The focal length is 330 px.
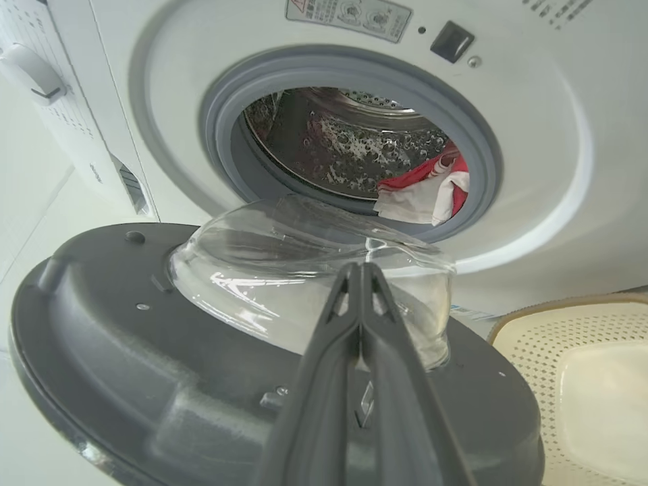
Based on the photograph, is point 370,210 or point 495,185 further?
point 370,210

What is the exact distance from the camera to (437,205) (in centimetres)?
40.5

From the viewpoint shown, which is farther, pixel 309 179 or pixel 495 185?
pixel 309 179

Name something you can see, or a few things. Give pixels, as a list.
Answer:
- clothes (430, 193)

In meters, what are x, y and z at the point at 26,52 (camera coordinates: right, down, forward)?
(-0.260, -0.166, 0.306)

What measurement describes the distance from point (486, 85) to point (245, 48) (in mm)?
191

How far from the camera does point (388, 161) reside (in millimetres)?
583

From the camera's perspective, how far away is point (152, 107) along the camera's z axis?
0.34m

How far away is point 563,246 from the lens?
359mm

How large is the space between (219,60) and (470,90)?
0.683 ft

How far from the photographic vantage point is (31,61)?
308mm

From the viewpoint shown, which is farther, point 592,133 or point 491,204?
point 491,204

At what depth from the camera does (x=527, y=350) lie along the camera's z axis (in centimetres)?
48.3

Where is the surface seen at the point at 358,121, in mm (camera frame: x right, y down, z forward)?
(62, -220, 617)

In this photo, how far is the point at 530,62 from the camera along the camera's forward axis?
219 mm

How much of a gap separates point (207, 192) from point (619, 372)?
62.1cm

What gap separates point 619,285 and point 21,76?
0.69 meters

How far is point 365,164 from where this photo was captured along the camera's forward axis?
0.59 metres
